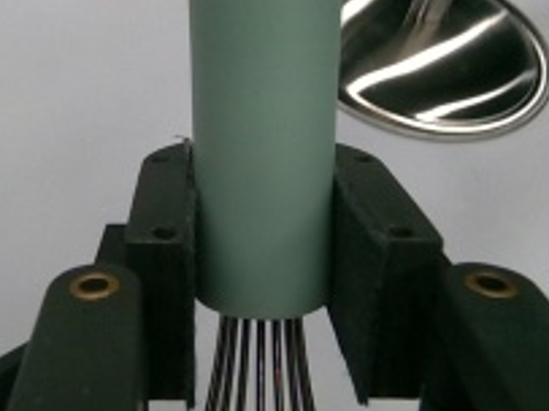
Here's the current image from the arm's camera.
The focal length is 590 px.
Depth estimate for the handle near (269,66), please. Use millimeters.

roughly 81 millimeters

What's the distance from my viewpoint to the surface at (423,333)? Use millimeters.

roughly 83 millimeters

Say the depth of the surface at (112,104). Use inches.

roughly 11.2 inches

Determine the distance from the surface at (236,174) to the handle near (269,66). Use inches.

roughly 0.7 inches

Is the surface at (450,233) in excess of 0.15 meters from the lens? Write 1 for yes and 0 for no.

1

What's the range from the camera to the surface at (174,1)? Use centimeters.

roughly 33.3 centimeters

